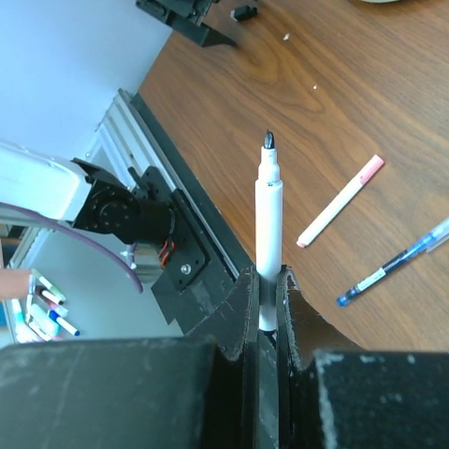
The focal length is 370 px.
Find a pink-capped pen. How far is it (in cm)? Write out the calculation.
Pixel: (356, 182)
Edges: (299, 245), (380, 158)
Size in the image = sqrt((380 - 299)^2 + (245 - 158)^2) = 119 px
True size: about 12.1 cm
Depth = focal length * true size / size in the image = 370 * 12.1 / 119 = 37.6 cm
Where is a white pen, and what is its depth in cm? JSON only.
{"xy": [267, 186], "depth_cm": 12.1}
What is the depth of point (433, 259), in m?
0.323
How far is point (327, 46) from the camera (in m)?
0.414
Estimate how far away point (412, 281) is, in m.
0.332
